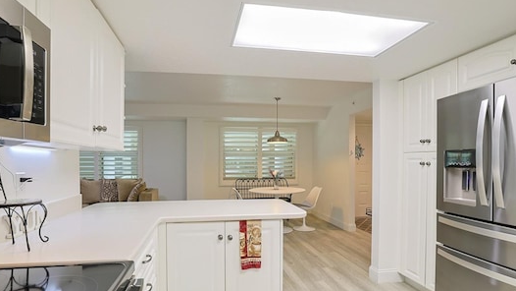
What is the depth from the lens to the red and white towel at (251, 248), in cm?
196.0
